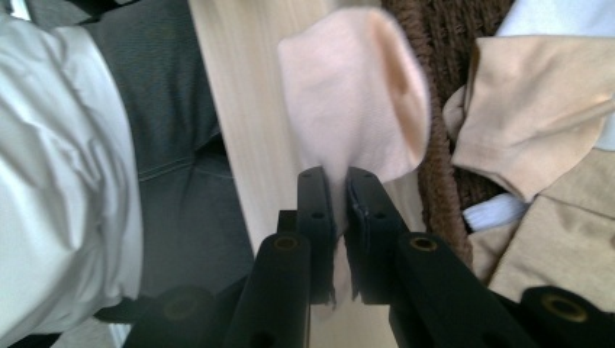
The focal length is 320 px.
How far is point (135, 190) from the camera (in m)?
0.360
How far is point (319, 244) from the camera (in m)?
0.079
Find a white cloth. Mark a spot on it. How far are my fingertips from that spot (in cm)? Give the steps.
Where the fingertips would meet: at (332, 192), depth ≈ 11.2 cm
White cloth: at (71, 242), depth ≈ 30.1 cm
Ahead = object depth - fingertip depth = 30.1 - 11.2 = 18.9 cm
Right of the fingertips ≈ -23.5 cm
Down from the fingertips ≈ 6.0 cm
Straight-line distance = sqrt(ahead^2 + right^2 + down^2) = sqrt(18.9^2 + (-23.5)^2 + 6.0^2) = 30.7 cm
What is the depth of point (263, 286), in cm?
5.8
